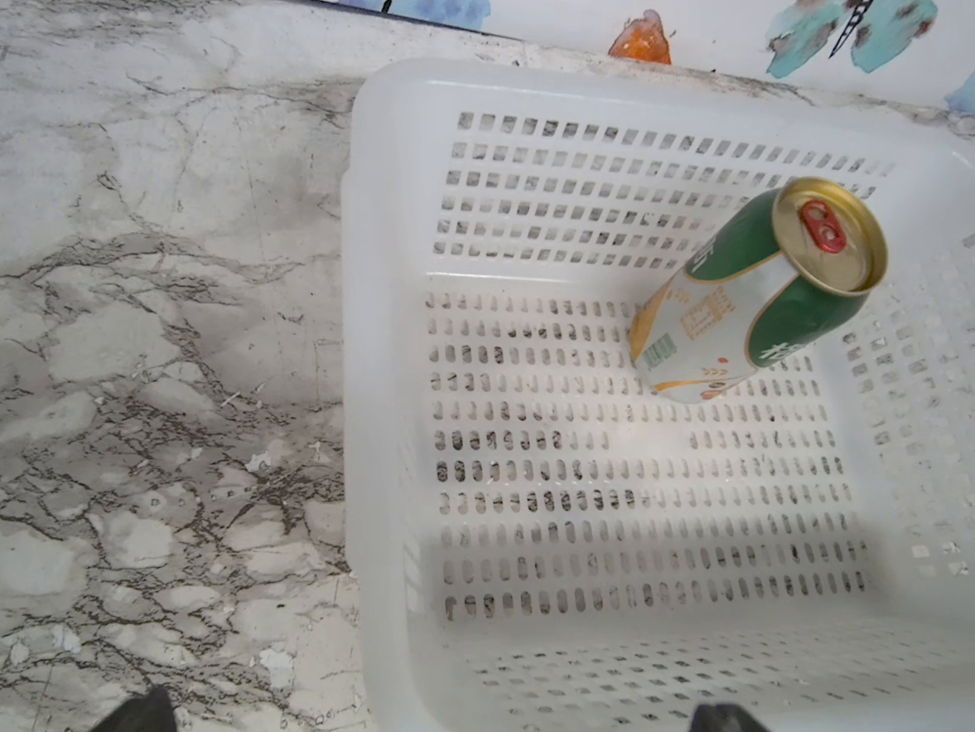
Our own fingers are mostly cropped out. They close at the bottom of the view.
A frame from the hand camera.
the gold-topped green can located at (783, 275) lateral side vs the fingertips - Right.
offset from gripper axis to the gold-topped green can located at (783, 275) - 144 mm to the right, 32 mm up.
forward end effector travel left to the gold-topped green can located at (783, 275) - 164 mm.
